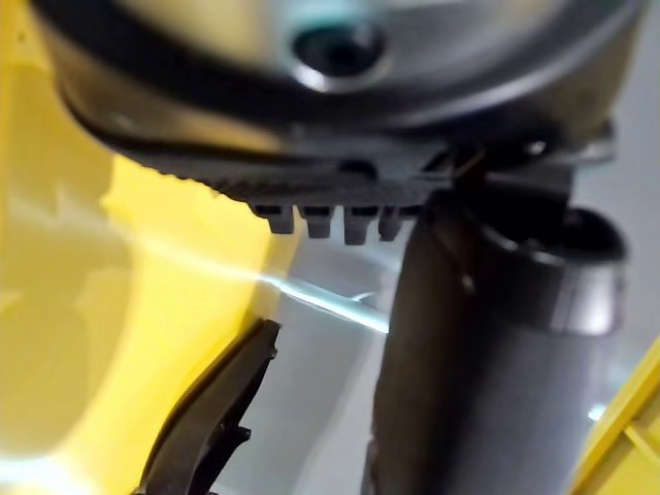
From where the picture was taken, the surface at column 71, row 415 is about 0.153 metres away.
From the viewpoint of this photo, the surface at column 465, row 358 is 0.051 metres away.
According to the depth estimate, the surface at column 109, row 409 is 0.181 metres from the camera.
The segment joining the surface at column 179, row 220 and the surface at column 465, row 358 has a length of 0.175 metres.
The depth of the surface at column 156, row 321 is 0.192 metres.
